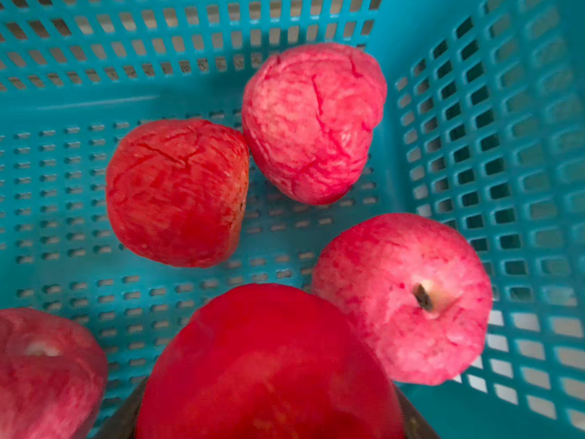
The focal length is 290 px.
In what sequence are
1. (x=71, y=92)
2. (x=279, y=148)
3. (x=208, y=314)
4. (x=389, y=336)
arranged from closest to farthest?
(x=208, y=314)
(x=389, y=336)
(x=279, y=148)
(x=71, y=92)

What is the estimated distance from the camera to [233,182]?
122mm

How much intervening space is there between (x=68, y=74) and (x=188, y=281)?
0.138 metres

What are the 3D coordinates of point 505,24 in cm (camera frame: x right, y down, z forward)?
(8.6, -7.4, 12.8)

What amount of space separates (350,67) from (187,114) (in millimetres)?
107

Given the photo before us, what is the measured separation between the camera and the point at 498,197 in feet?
0.451

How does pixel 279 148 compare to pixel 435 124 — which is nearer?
pixel 279 148

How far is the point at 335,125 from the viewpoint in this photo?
121 millimetres

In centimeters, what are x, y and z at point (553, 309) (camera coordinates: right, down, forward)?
(10.0, 3.3, 11.9)

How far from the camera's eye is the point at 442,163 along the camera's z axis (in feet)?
0.539

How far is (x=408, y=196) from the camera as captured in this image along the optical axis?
0.181 metres

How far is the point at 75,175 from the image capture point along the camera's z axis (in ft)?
0.543

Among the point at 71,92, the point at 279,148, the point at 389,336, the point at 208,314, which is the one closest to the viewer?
the point at 208,314

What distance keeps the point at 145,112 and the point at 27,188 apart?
0.083m

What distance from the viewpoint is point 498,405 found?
0.138m

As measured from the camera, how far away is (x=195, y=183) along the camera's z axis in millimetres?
114

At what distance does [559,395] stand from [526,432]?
2.2 centimetres

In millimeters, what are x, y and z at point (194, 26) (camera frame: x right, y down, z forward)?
(-52, -94, 148)

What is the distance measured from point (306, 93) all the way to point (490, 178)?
9.0cm

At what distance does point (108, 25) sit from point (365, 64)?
0.426ft

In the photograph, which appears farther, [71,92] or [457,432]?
[71,92]

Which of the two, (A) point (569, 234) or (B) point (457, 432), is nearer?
(A) point (569, 234)

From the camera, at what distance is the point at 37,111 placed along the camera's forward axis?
16.7 centimetres
